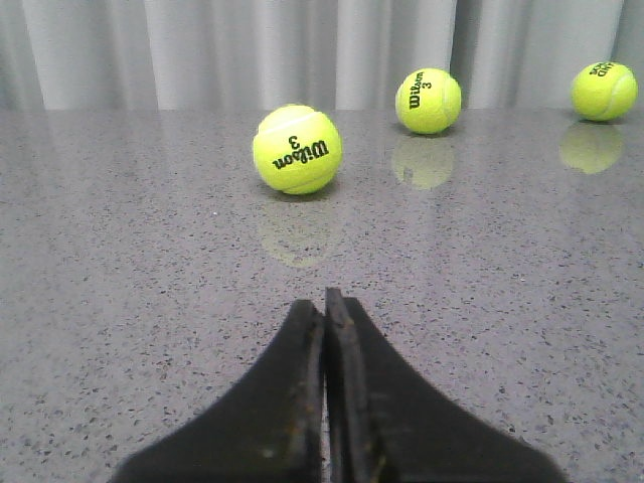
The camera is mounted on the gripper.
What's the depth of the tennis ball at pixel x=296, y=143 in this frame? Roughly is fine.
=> 0.35 m
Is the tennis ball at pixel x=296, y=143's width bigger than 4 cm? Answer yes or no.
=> Yes
